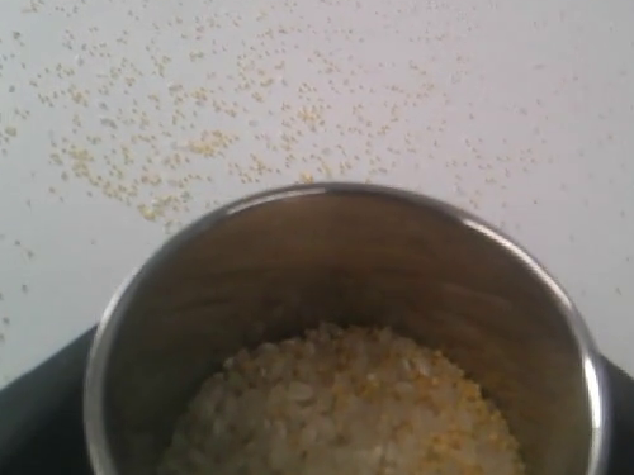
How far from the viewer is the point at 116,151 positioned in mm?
246

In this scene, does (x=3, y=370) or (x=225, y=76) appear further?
(x=225, y=76)

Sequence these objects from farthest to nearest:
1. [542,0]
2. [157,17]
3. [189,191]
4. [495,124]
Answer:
[542,0] → [157,17] → [495,124] → [189,191]

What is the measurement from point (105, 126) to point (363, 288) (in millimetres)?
172

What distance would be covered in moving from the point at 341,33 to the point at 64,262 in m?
0.191

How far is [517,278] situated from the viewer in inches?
3.95

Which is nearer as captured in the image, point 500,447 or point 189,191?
point 500,447

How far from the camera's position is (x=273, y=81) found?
0.948ft

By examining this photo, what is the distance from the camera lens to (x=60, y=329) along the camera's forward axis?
0.191 m

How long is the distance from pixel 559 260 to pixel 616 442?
15.9 centimetres

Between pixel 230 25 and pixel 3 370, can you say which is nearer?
pixel 3 370

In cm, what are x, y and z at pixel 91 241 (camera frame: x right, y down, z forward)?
(-7.5, 0.1, 21.4)

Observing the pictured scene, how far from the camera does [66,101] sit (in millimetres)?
264

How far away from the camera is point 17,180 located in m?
0.230

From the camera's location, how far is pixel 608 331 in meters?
0.210

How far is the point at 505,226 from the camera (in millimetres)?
239

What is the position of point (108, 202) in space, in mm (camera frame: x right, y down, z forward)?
(-74, -13, 227)

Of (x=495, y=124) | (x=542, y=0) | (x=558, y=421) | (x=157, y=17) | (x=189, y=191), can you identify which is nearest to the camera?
(x=558, y=421)

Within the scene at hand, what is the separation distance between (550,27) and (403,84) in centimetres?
11.6

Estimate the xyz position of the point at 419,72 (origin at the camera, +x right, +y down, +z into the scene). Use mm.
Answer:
(51, -82, 306)

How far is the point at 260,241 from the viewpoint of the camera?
11.2 centimetres

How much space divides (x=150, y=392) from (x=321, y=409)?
3.0cm

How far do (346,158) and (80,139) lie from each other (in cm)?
10.5
